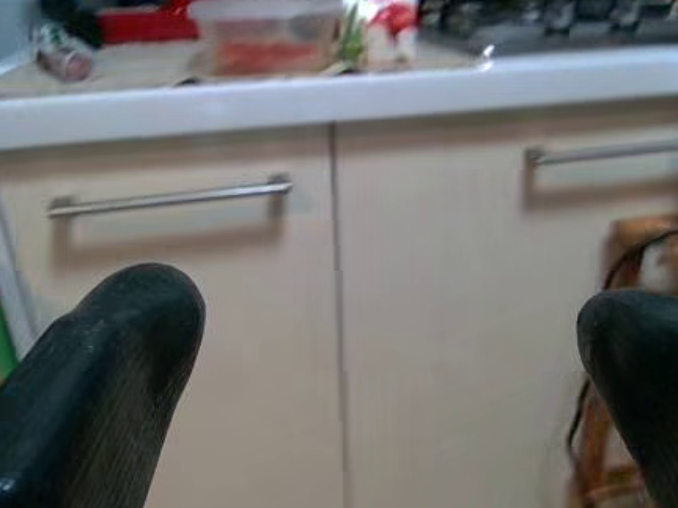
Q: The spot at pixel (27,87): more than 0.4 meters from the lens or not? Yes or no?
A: yes
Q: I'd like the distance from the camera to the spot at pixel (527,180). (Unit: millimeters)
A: 618 millimeters
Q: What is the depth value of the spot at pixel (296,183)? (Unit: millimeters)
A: 573 millimeters
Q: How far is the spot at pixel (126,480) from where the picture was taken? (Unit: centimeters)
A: 7.6 centimeters
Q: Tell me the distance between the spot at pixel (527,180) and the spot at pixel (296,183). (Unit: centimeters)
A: 22.6 centimeters
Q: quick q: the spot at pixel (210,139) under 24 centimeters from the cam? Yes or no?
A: no
